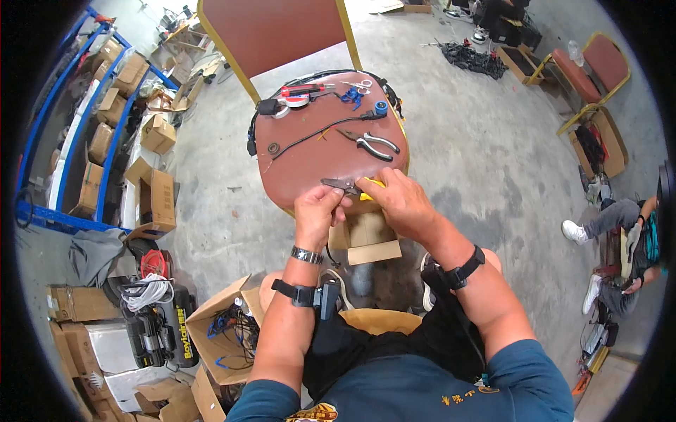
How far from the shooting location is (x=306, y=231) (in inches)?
13.85

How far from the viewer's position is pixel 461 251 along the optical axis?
298mm

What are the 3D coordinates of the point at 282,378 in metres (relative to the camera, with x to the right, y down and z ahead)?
(-0.094, 0.253, 0.252)

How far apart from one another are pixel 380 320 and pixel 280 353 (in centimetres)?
37.0

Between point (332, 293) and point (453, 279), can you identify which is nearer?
point (453, 279)

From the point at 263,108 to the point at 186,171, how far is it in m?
1.034

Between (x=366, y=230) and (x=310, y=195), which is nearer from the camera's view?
(x=310, y=195)

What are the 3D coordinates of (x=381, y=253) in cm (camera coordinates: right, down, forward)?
(14.2, 14.6, 79.0)

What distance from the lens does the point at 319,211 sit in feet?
1.163

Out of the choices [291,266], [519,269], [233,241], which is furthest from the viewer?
[233,241]

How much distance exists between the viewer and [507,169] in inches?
33.16

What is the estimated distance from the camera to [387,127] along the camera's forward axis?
50.0cm

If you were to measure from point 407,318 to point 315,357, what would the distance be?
0.306m

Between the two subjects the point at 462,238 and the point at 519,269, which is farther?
the point at 519,269

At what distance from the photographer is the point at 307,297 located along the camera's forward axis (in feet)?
1.116

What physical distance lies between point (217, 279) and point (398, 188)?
105.3 centimetres

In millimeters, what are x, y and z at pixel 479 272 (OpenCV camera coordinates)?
(213, 91, 283)

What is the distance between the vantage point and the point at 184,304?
0.839 metres

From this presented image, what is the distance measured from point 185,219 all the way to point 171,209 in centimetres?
14.8

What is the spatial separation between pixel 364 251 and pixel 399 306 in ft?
0.936

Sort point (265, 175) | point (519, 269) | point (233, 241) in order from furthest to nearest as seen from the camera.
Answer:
point (233, 241) > point (519, 269) > point (265, 175)

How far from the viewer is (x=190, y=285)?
1.008m

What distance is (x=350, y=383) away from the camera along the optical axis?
28.6cm
